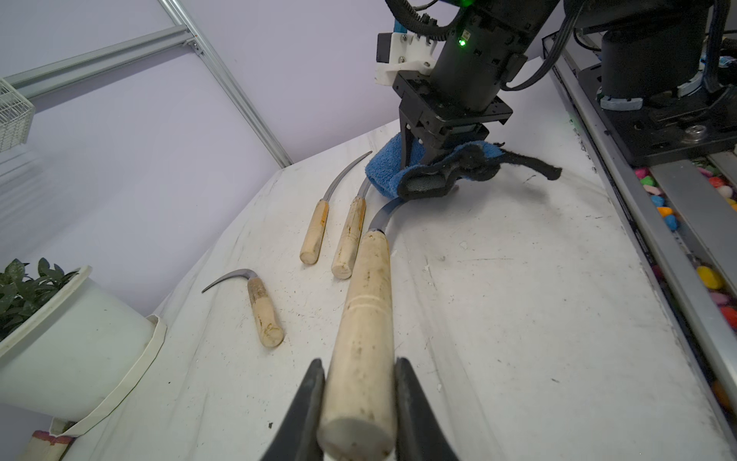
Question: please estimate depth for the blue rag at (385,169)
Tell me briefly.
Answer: In camera coordinates, the blue rag at (385,169) has a depth of 31.3 cm.

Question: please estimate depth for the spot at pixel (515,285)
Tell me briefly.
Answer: In camera coordinates, the spot at pixel (515,285) has a depth of 19.3 cm.

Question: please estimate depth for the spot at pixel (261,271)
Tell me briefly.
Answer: In camera coordinates, the spot at pixel (261,271) has a depth of 40.8 cm.

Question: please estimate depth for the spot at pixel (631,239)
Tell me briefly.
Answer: In camera coordinates, the spot at pixel (631,239) has a depth of 17.5 cm.

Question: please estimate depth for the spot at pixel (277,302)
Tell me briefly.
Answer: In camera coordinates, the spot at pixel (277,302) has a depth of 33.0 cm.

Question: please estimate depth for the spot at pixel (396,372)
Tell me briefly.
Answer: In camera coordinates, the spot at pixel (396,372) has a depth of 7.9 cm.

